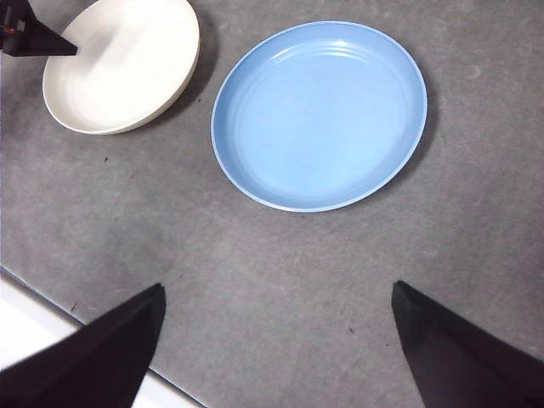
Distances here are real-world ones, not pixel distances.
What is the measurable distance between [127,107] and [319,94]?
0.22 m

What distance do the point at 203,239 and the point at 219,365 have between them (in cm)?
11.3

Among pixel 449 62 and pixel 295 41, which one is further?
pixel 295 41

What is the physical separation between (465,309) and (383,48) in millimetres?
245

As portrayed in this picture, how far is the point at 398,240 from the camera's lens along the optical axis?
32.4 centimetres

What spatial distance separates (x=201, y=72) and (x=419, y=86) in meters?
0.24

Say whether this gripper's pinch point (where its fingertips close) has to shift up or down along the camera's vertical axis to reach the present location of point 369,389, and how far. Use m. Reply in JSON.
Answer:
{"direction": "down", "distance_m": 0.113}

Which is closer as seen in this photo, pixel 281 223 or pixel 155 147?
pixel 281 223

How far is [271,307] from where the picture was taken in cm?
33.0

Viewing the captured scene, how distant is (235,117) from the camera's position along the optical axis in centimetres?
39.1

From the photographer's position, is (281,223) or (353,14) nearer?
(281,223)

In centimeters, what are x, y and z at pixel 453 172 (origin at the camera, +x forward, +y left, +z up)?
(33.2, -15.1, 2.6)

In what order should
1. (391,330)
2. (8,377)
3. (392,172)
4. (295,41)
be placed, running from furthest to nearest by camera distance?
(295,41)
(392,172)
(391,330)
(8,377)

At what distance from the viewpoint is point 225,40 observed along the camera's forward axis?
44.2 centimetres

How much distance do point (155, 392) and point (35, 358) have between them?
288 millimetres

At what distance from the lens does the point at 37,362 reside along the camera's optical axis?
0.08m

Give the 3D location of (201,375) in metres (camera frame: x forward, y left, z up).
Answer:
(0.326, 0.065, -0.146)

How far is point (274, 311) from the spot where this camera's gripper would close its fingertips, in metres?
0.21

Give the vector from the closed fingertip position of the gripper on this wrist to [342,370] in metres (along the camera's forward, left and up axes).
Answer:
(0.178, -0.049, -0.101)

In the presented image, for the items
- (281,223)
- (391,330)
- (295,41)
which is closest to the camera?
(391,330)

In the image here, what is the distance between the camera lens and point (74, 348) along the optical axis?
83 mm

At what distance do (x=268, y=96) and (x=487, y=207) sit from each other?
22.8cm

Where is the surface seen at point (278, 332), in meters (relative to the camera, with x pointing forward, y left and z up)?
(0.322, 0.000, -0.109)

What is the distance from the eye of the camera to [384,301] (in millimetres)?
310

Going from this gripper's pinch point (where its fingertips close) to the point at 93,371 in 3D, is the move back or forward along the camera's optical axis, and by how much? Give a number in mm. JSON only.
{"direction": "back", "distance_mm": 40}

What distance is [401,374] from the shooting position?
29.1cm

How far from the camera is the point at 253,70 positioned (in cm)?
39.8
